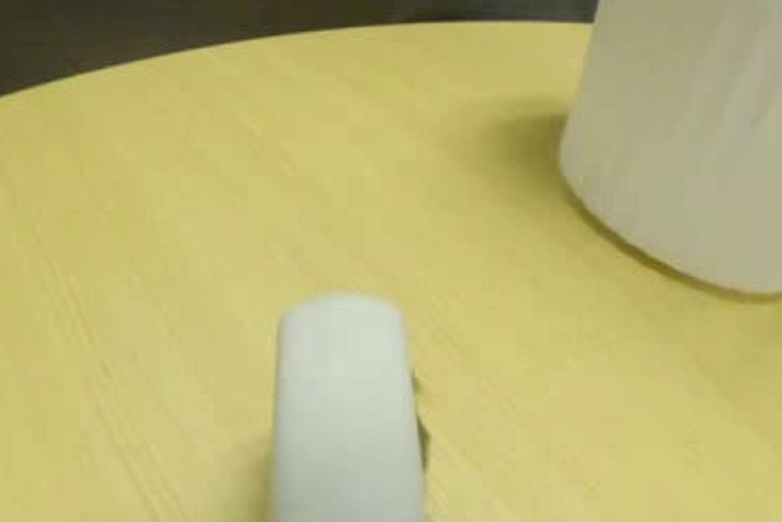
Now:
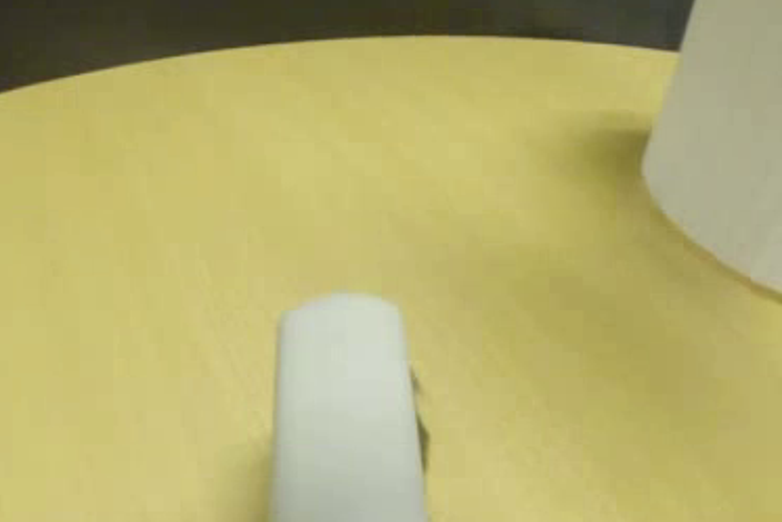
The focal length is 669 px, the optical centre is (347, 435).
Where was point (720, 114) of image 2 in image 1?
[643, 89]
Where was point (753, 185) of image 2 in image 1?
[683, 166]
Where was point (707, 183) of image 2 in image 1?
[632, 167]
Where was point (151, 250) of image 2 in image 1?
[32, 305]
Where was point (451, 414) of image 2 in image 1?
hidden
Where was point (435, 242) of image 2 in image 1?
[337, 263]
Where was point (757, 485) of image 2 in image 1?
[717, 506]
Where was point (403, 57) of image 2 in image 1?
[294, 55]
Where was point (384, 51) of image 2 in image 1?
[274, 50]
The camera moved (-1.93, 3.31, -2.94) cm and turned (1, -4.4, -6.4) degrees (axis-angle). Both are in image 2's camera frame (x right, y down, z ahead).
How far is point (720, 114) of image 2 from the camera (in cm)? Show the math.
Match in image 1: (643, 89)
Lens distortion: too large to triangulate
Depth ~ 34.1 cm
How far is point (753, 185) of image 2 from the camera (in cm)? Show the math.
Match in image 1: (683, 166)
Lens distortion: too large to triangulate
Depth ~ 35.2 cm
